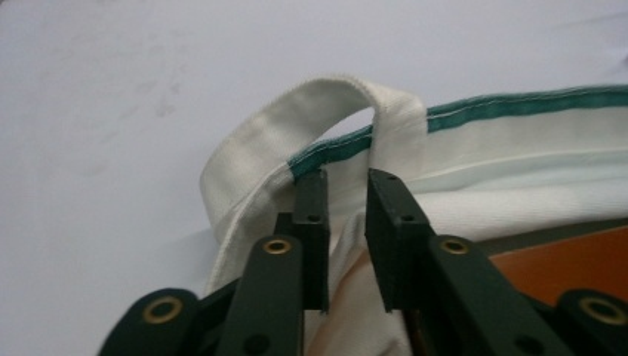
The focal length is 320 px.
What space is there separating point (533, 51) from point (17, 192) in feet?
1.232

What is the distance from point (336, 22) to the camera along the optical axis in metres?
0.282

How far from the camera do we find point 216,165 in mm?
126

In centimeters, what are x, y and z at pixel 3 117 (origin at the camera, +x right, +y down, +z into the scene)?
(-19.4, -3.8, 20.0)

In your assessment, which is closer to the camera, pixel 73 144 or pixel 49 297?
pixel 49 297

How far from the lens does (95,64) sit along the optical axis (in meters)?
0.234

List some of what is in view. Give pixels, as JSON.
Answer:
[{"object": "box", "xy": [563, 260]}]

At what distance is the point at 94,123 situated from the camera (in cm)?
20.1

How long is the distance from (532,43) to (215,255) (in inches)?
12.08

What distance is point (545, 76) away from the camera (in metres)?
0.250

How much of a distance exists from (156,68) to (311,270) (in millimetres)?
220

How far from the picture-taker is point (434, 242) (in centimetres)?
7.0

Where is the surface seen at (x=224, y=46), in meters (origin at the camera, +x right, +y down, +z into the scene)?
(-0.071, -0.104, 0.253)

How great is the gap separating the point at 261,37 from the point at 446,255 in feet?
0.809

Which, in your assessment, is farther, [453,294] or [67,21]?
[67,21]

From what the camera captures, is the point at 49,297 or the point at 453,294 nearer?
the point at 453,294

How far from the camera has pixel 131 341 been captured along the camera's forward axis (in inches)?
1.97

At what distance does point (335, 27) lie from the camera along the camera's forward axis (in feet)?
0.910
